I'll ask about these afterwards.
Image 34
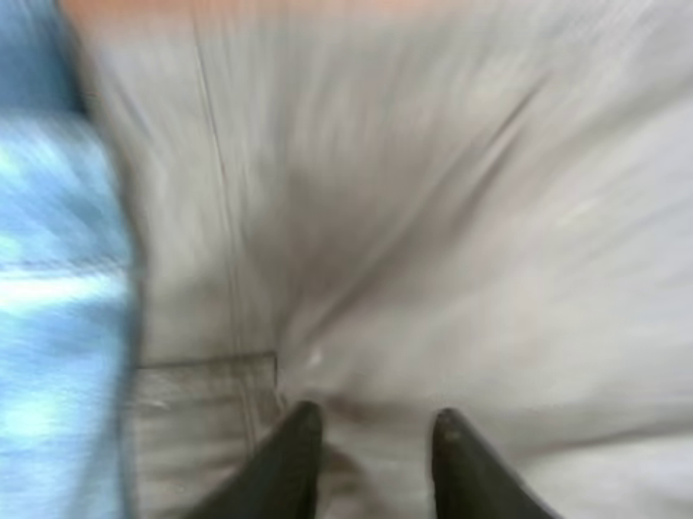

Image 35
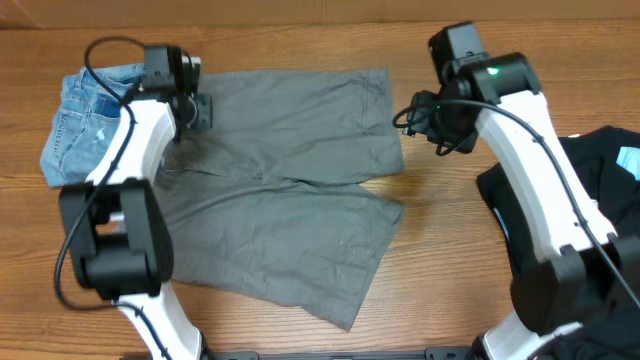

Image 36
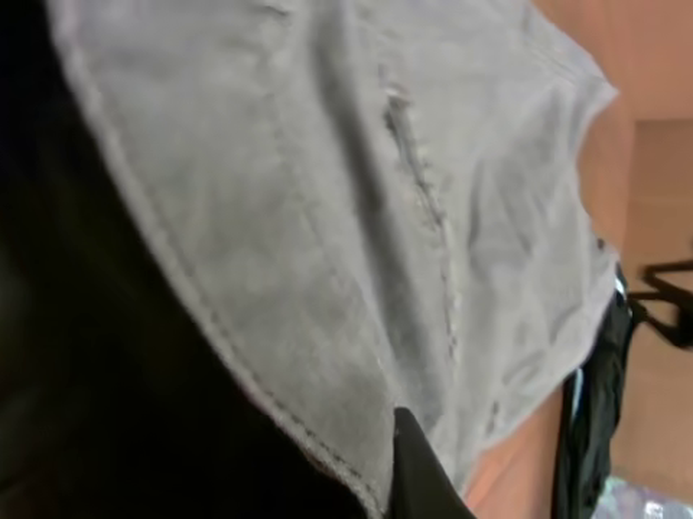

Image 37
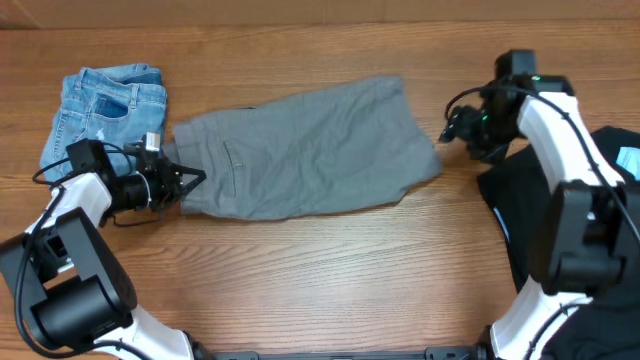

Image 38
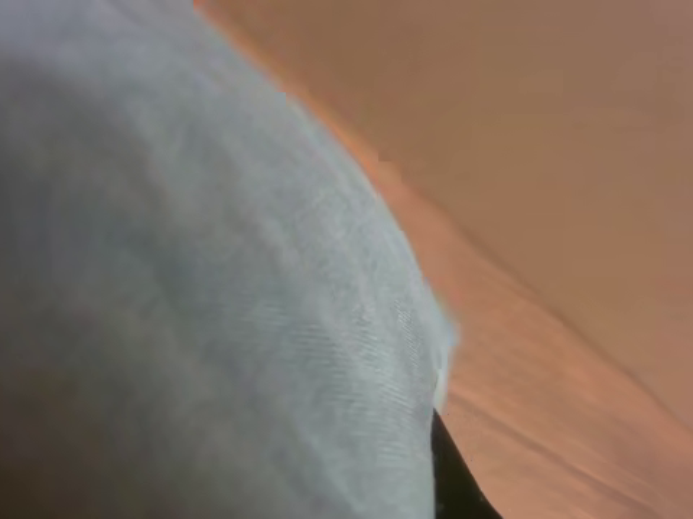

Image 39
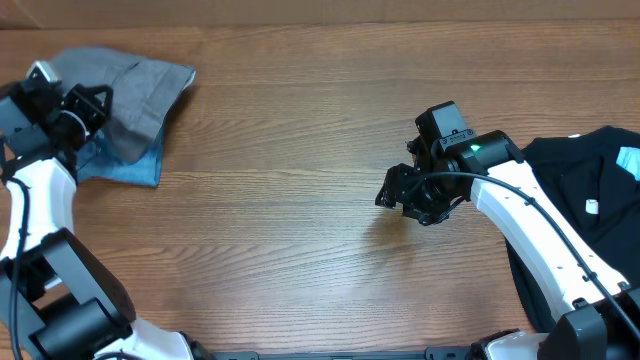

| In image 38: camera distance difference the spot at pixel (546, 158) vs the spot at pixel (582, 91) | 53 millimeters |
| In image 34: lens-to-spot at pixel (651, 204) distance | 148 millimeters |
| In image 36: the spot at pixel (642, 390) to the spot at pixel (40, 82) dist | 1080 millimeters |
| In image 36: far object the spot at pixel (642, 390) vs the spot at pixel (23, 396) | The spot at pixel (642, 390) |
